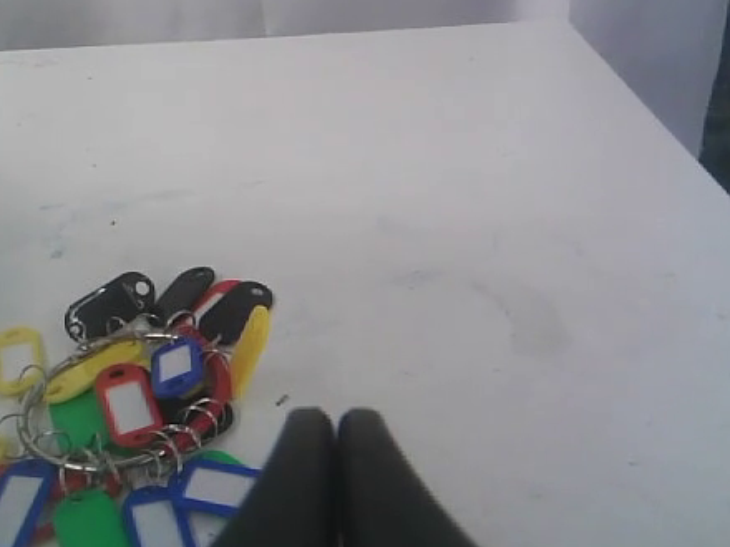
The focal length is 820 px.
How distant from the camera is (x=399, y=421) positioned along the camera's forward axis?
0.343 m

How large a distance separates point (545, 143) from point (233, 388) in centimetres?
29.0

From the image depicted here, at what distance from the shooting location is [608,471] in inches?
12.74

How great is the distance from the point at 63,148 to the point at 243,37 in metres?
0.268

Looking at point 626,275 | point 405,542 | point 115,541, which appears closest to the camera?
point 405,542

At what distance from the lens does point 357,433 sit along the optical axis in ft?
0.357

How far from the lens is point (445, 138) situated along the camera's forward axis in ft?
1.787

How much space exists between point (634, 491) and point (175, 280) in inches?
8.95

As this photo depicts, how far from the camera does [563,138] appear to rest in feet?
1.783

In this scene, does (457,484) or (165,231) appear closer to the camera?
(457,484)

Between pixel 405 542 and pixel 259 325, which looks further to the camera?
pixel 259 325

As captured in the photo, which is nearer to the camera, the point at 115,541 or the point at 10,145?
the point at 115,541

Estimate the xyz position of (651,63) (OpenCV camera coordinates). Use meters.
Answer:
(0.261, -0.192, 0.764)

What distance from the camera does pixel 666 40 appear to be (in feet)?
2.469

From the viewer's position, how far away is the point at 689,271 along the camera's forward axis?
42.7cm

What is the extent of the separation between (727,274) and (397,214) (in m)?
0.173

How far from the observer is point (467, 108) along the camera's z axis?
581 millimetres

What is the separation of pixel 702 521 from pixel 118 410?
222 mm

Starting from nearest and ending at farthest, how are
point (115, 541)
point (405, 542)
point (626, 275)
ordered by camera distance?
point (405, 542) < point (115, 541) < point (626, 275)

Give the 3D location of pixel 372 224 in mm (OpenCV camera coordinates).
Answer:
(4, -28, 462)

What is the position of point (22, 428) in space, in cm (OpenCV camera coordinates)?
(-14.0, 6.3, 33.0)

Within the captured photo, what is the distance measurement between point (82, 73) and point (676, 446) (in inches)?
20.41

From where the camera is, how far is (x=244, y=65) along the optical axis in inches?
25.55
